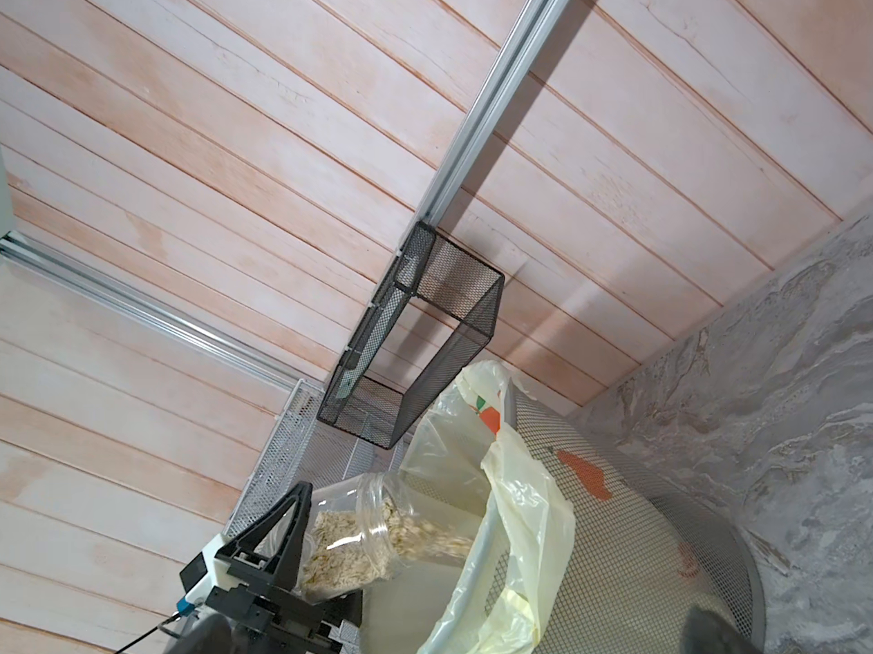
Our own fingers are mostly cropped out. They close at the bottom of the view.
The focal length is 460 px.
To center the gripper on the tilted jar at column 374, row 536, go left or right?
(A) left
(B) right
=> A
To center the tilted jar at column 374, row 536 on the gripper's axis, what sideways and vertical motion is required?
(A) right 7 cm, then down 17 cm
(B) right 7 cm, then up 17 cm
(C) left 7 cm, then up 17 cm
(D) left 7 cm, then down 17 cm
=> D
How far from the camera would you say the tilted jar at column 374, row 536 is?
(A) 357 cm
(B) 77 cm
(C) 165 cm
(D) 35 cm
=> D
